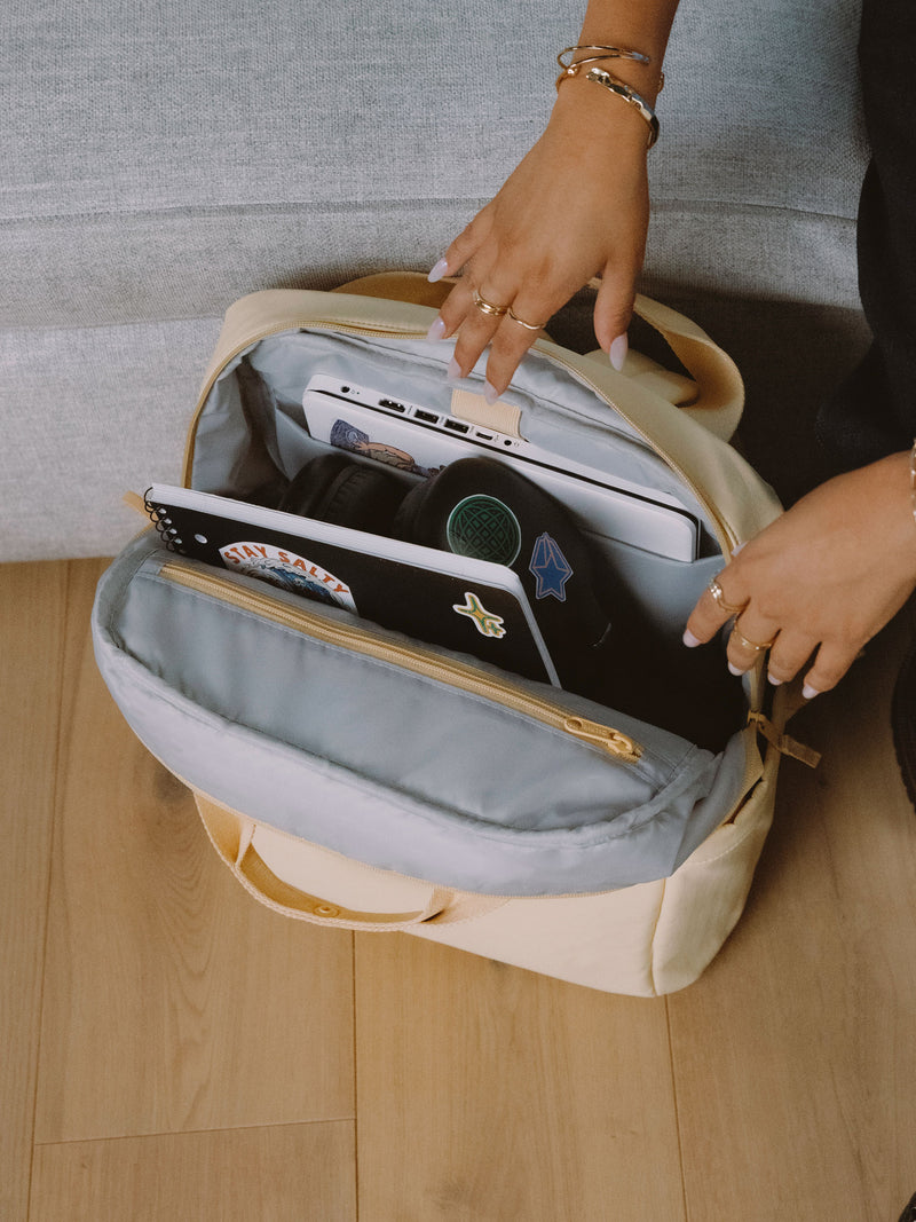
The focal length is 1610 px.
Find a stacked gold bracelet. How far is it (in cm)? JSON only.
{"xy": [612, 79], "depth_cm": 82.7}
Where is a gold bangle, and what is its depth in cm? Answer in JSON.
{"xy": [601, 56], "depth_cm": 82.8}
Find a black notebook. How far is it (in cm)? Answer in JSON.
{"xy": [362, 576], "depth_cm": 91.8}
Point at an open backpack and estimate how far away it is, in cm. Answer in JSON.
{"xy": [459, 728], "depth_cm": 86.8}
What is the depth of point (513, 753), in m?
0.861
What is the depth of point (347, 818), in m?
0.887
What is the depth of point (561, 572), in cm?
93.9
